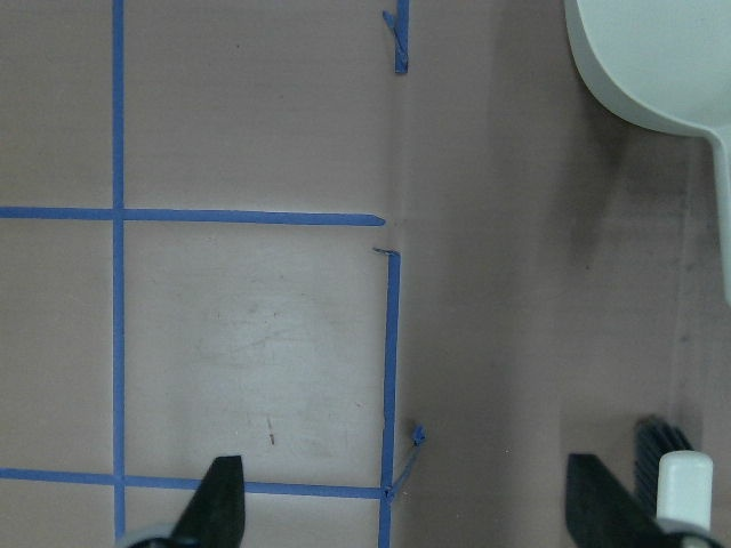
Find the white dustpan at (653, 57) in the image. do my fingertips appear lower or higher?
Lower
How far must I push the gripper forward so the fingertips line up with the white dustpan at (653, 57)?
29.5 centimetres
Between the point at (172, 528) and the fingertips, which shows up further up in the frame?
The fingertips
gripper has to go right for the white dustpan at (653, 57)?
Yes
